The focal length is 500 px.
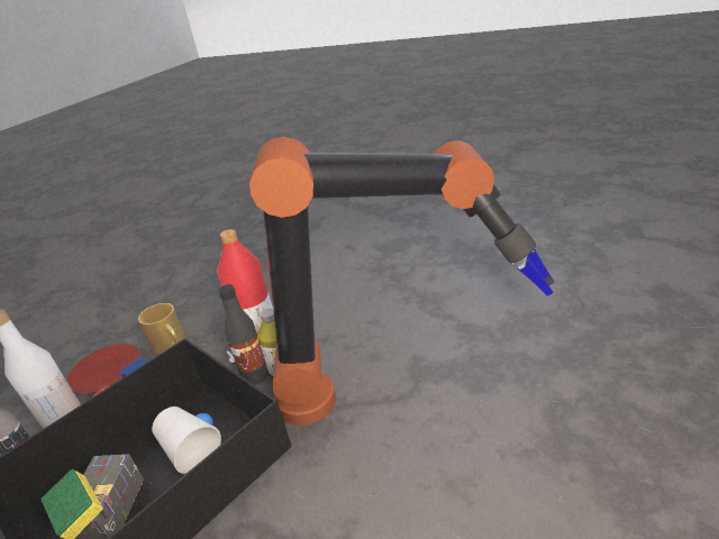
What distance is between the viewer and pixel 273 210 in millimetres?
726

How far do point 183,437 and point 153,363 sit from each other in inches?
8.30

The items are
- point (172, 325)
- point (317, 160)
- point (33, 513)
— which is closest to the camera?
point (317, 160)

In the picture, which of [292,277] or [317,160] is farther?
[292,277]

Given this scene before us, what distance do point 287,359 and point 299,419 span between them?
0.420 feet

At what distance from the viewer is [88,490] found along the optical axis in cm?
78.0

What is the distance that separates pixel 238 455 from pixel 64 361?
0.67 m

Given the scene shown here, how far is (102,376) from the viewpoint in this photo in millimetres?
1150

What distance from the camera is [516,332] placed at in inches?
42.92

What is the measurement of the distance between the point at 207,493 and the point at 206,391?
0.30 metres

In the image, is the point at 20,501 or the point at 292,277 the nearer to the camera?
the point at 292,277

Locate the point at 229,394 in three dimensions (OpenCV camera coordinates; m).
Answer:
(-0.260, 0.251, 1.004)

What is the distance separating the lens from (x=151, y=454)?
94.2 cm

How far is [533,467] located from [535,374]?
21.4 cm

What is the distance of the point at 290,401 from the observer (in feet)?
3.05

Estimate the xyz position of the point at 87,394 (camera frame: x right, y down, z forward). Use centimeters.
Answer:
(-60.4, 27.8, 111.1)

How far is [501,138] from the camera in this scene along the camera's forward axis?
211.5 cm

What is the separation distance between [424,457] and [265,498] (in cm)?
27.4

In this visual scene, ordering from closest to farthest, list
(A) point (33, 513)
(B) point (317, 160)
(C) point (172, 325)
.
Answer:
1. (B) point (317, 160)
2. (A) point (33, 513)
3. (C) point (172, 325)

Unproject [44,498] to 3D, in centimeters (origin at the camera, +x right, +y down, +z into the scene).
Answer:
(-49.3, 35.7, 78.4)

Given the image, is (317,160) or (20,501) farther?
(20,501)

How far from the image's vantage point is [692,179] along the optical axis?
1.58 meters

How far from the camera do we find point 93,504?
2.468ft
